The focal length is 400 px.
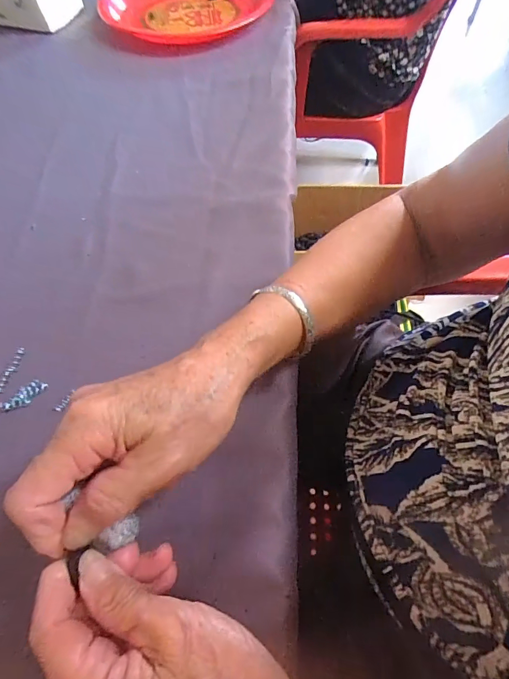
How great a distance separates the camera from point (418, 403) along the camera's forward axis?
27.3cm

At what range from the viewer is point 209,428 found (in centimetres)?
20.6

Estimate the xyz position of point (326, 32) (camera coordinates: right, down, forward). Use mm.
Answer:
(125, -523, 691)

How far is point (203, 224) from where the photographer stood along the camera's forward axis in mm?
405

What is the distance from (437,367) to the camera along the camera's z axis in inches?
11.08

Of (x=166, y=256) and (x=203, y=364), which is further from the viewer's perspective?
(x=166, y=256)

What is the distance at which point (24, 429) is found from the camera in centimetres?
30.0

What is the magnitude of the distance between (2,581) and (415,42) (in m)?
0.932

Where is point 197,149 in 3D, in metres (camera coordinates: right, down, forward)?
(-0.062, -0.211, 0.457)

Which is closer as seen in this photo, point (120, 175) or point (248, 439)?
point (248, 439)

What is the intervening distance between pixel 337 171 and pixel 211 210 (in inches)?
40.88

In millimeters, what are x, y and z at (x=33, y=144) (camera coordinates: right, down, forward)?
(-270, -239, 518)

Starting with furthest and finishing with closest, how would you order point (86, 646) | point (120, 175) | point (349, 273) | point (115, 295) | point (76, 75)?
point (76, 75), point (120, 175), point (115, 295), point (349, 273), point (86, 646)

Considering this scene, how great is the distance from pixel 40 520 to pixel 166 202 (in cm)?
32.8

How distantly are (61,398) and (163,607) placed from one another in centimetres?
17.9

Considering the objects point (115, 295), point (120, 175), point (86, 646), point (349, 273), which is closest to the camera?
point (86, 646)

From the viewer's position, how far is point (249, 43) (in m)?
0.582

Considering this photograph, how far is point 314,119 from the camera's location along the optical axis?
0.841 meters

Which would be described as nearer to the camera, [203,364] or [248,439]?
[203,364]

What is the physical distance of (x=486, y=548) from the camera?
20.8 centimetres

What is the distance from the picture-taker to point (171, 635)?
177mm

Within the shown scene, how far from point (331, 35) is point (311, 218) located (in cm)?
35.4

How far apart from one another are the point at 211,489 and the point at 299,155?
1.281 metres
